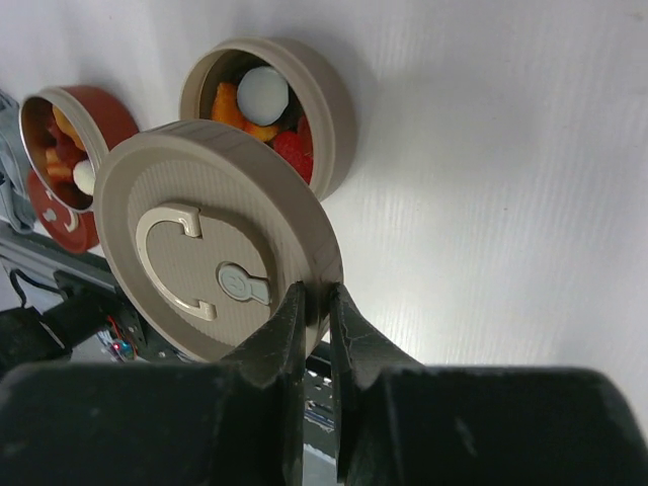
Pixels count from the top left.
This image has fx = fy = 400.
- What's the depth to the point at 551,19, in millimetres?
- 183 mm
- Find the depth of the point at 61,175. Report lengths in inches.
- 15.2 in
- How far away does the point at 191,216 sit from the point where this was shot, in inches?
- 5.8 in
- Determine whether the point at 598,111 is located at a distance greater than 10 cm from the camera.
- yes
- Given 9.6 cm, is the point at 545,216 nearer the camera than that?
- no
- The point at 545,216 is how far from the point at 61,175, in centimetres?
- 42.1 cm
